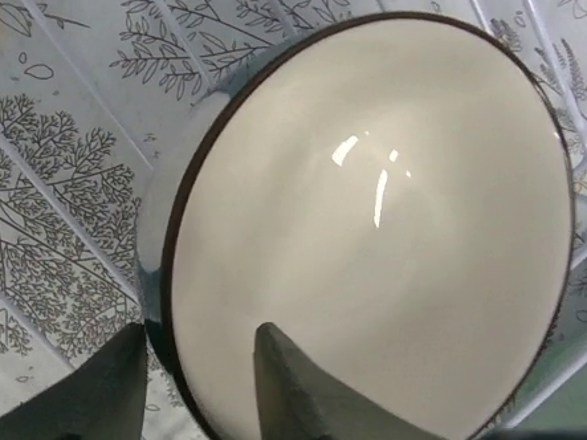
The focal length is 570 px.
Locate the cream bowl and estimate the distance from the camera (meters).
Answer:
[378, 206], 0.185 meters

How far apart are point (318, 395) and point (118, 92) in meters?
0.13

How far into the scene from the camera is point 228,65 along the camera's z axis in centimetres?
20.2

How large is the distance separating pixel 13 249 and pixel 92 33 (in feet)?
0.25

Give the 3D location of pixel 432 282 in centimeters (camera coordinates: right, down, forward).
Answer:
(4.3, 2.0, 18.8)

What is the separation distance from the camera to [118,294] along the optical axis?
0.20m

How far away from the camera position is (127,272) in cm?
19.9

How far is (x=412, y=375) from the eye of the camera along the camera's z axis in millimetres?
179

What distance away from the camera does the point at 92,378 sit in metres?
0.10

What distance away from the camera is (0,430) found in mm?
73

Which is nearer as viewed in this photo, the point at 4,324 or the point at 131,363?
the point at 131,363

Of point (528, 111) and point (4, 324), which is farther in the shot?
point (4, 324)

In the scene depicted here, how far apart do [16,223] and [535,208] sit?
15.7cm

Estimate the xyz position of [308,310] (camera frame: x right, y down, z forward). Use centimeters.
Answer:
(0.4, 2.9, 18.1)

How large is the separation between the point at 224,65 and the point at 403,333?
108 millimetres

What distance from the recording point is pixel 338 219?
0.595 feet

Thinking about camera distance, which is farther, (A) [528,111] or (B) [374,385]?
(B) [374,385]

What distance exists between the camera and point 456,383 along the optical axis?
0.574ft
